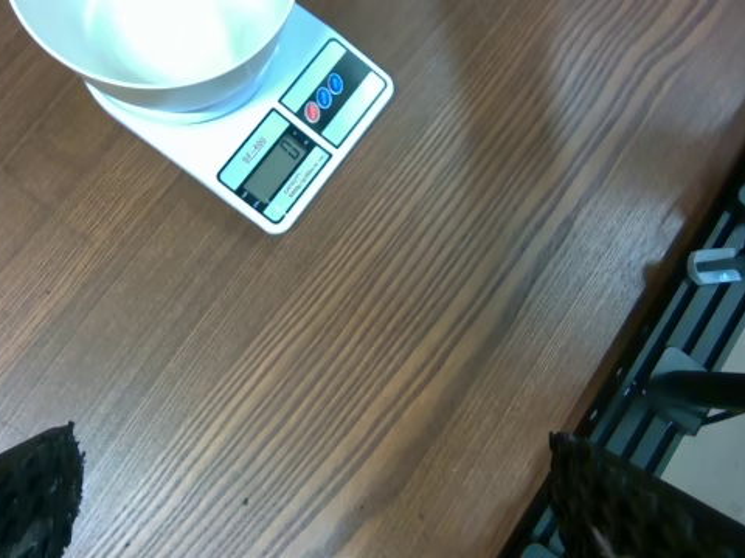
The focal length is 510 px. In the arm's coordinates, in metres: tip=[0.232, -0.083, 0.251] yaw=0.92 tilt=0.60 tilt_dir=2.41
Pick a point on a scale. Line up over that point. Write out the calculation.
Scale: at (264, 146)
Going straight down, the gripper lands at: (301, 379)
Error right in the picture ≈ -0.030 m
Error up in the picture ≈ 0.165 m
Picture right, in the arm's axes = (cos(yaw), sin(yaw)) = (cos(0.92), sin(0.92)) = (0.606, 0.796)
Picture up, in the arm's axes = (-sin(yaw), cos(yaw)) = (-0.796, 0.606)
Move = error right × picture right + error up × picture up = -0.030 × (0.606, 0.796) + 0.165 × (-0.796, 0.606) = (-0.150, 0.076) m
Target = tip + move = (0.232, -0.083) + (-0.150, 0.076) = (0.082, -0.007) m
Distance to move = √((-0.150)² + 0.076²) = 0.168 m
Lined up to begin with (within 0.02 m)? 0.168 ≥ 0.02, so no
